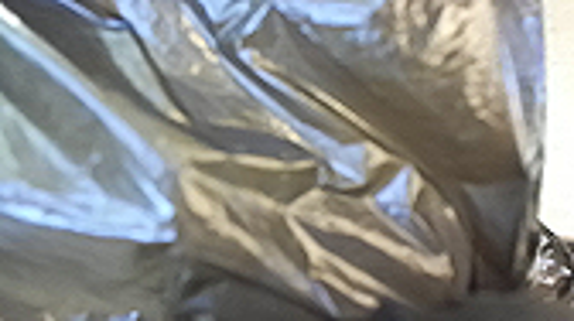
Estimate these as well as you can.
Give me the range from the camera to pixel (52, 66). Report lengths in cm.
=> Looks like 19.8 centimetres.
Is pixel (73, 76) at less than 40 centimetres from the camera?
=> yes
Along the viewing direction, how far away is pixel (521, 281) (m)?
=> The camera is 0.143 metres from pixel (521, 281).
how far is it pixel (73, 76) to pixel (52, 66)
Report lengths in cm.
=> Around 1.4 centimetres, point to point.
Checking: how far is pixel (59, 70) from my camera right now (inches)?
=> Approximately 7.8 inches.
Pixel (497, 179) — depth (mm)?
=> Looks like 136 millimetres.
